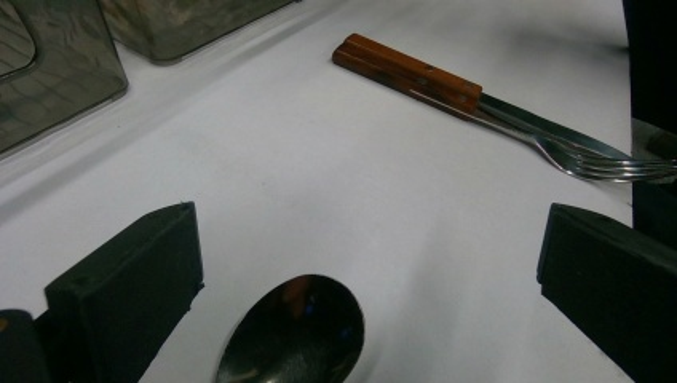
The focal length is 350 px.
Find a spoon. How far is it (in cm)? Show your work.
Location: (291, 335)
Opposite edges: (235, 328), (363, 328)
Size in pixels = 363 - 235 = 128 px
Real size ~ 4.1 cm
Depth = focal length * real size / size in pixels = 350 * 4.1 / 128 = 11.2 cm
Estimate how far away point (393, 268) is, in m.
0.143
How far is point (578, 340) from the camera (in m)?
0.134
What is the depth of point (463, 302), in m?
0.138
